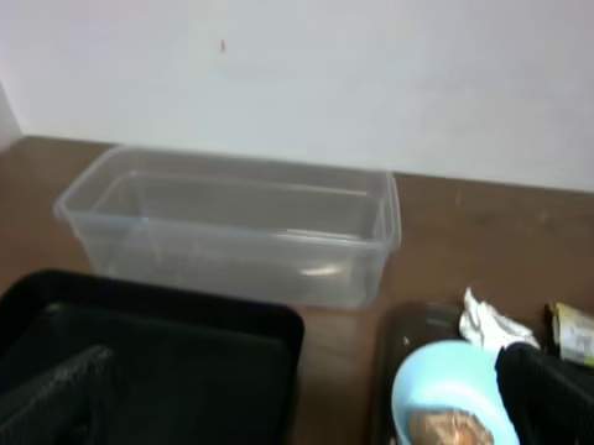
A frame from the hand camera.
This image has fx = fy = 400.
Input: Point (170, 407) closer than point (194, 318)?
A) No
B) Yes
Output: B
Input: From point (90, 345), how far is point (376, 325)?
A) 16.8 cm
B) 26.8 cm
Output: B
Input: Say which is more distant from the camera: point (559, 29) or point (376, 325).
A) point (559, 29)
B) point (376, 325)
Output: A
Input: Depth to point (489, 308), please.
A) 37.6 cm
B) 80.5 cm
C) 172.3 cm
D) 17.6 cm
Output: A
